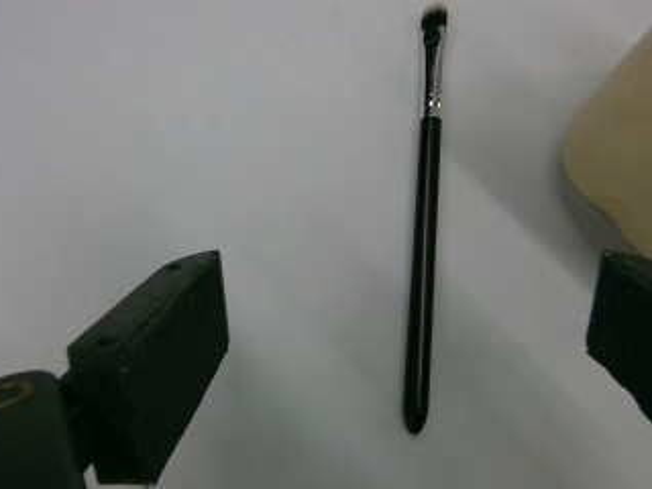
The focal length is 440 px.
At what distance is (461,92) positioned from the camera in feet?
0.531

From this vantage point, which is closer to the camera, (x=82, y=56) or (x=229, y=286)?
(x=229, y=286)

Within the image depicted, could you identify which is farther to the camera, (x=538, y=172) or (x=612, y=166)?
(x=538, y=172)

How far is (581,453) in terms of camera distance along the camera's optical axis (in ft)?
0.410

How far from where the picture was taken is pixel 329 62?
0.166 m

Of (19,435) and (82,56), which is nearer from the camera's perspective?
(19,435)

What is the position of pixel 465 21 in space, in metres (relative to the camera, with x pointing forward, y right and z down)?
(0.172, 0.056, -0.089)

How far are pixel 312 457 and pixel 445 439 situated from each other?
39mm

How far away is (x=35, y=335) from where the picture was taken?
5.44 inches

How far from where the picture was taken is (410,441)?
0.127 m

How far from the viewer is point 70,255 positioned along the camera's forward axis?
0.145 metres

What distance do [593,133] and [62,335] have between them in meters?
0.169

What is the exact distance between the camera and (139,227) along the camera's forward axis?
14.8 cm

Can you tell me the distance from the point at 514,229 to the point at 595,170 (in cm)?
3.1

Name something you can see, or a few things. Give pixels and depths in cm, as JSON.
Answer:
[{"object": "brush", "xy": [422, 253], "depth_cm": 14.2}]

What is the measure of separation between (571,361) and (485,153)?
0.076 m

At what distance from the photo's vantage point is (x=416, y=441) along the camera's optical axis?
127mm

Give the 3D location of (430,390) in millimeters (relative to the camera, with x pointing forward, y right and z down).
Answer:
(131, 32, 44)
